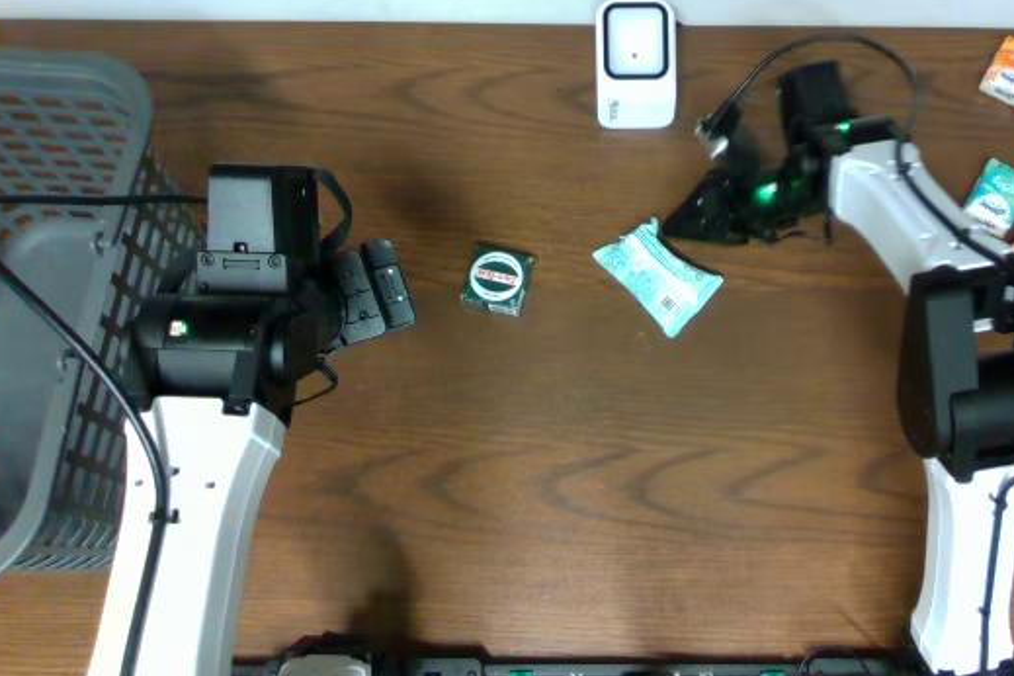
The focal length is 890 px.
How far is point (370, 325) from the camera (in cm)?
63.5
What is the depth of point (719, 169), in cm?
82.8
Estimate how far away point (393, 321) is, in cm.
65.6
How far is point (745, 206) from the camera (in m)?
0.838
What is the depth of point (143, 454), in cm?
42.9
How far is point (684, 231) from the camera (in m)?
0.900
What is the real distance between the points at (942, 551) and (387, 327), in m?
0.429
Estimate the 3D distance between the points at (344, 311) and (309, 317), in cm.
12.3
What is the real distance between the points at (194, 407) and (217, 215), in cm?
11.9
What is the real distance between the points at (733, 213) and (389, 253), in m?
0.335
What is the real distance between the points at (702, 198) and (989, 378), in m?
0.390
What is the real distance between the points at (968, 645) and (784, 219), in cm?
39.3
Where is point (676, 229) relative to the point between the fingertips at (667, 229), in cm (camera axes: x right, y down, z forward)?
0.9, 0.2, -1.5
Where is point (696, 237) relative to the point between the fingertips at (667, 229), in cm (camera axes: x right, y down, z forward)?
2.6, 1.2, -3.7
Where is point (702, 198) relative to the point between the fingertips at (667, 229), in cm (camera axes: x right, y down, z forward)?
3.2, -2.7, -3.6
